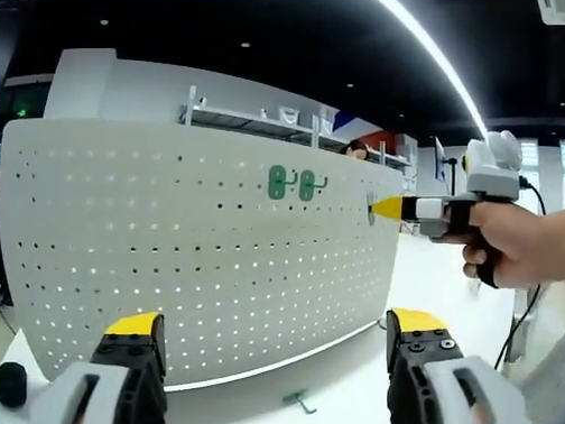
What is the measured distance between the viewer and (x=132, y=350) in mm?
62

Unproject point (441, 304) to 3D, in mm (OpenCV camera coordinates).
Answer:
(495, 291, 577)

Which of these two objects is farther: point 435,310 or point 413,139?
point 413,139

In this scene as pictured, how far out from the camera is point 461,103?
2948 mm

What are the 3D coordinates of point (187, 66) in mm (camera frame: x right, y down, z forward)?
(-1173, -1810, 2391)

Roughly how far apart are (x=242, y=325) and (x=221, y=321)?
0.035 m

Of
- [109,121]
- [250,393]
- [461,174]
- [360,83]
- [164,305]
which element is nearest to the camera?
[109,121]

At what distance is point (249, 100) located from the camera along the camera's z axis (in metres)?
2.891

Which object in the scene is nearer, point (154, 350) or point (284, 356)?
point (154, 350)

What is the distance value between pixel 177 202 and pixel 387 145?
498.4cm

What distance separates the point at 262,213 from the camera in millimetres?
308

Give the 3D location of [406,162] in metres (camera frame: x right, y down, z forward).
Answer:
(2.210, -0.866, 3.747)

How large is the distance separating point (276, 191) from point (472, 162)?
0.806 ft

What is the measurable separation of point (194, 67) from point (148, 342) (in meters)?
3.192

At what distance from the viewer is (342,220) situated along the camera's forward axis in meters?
0.394

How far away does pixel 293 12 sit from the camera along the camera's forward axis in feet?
5.560

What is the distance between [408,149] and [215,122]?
3.787 meters

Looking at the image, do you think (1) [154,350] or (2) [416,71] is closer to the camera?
(1) [154,350]

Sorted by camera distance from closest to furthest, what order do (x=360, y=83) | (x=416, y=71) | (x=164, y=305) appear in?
(x=164, y=305) < (x=416, y=71) < (x=360, y=83)

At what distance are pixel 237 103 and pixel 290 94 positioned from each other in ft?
2.962

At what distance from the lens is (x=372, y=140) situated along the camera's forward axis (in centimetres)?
436.2

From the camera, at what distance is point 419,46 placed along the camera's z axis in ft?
6.313

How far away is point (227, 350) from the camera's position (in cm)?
30.1
